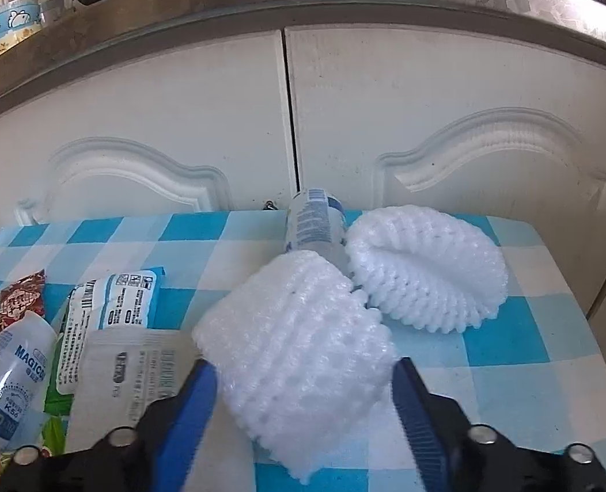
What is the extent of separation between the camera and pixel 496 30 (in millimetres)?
209

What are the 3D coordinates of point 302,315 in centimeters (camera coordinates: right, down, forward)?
(0.0, 2.4, 12.0)

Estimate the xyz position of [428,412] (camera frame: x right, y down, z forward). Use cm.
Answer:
(3.3, 4.3, 8.1)

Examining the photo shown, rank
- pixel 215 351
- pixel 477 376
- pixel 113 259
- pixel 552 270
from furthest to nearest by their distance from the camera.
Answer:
pixel 113 259 → pixel 552 270 → pixel 477 376 → pixel 215 351

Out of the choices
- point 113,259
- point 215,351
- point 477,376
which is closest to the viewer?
point 215,351

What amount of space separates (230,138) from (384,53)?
5.60 inches

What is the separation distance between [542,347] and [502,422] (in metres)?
0.062

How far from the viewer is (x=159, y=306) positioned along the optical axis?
0.727 feet

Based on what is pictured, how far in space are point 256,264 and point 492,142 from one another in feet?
0.736

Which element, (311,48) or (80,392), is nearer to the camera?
(80,392)

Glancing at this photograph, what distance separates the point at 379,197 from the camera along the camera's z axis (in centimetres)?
31.1

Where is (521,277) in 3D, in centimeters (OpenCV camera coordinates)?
(15.9, 2.0, 22.3)

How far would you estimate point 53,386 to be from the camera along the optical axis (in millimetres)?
161

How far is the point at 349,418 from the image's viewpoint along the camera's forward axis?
112 mm

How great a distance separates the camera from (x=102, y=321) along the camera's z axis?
0.624 feet

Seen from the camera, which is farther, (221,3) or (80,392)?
(221,3)

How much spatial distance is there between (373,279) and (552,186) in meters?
0.253

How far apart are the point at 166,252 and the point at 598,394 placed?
0.321 meters

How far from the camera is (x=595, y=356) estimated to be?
6.29 inches

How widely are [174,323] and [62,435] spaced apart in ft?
0.334

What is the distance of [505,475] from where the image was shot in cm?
5.4

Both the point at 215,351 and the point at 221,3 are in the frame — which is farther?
the point at 221,3

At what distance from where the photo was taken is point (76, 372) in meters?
0.165
